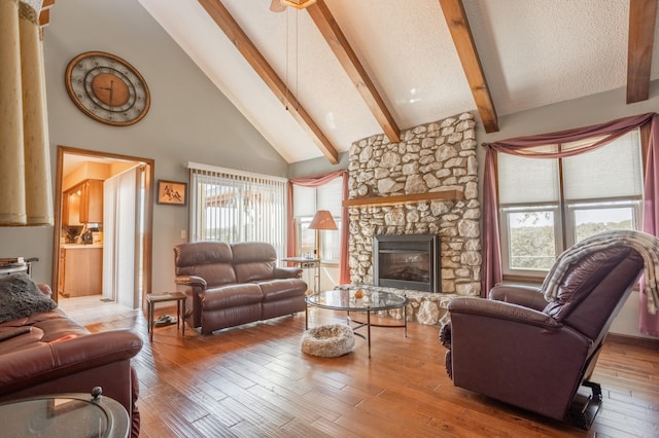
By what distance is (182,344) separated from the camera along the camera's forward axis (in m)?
3.42

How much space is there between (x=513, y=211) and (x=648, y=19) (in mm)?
2127

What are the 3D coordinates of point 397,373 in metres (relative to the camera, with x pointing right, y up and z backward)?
(0.56, -1.26, -2.70)

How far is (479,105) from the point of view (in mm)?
3916

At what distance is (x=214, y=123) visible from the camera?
5.63 meters

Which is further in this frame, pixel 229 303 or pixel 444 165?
pixel 444 165

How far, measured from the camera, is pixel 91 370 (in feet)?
4.81

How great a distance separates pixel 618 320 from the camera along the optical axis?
3.43 metres

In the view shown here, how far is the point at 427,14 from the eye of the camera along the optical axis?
344 centimetres

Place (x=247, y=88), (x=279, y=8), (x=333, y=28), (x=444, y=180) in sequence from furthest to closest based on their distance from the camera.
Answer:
(x=247, y=88) → (x=444, y=180) → (x=333, y=28) → (x=279, y=8)

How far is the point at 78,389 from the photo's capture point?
56.2 inches

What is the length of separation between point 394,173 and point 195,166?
3.10m

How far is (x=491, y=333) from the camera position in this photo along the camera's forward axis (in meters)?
2.13

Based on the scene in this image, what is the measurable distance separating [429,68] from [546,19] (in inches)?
46.6

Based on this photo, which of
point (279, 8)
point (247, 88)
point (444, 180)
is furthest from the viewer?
point (247, 88)

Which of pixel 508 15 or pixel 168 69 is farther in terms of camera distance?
pixel 168 69

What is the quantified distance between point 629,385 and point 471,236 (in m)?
2.05

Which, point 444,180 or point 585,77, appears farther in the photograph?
point 444,180

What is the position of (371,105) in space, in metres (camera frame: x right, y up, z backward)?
(0.56, 1.54, -4.48)

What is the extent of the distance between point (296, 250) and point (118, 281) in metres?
3.08

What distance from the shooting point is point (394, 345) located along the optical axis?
132 inches

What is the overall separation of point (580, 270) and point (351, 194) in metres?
3.78

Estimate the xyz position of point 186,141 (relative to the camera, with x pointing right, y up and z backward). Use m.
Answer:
(-2.27, 1.24, -5.27)
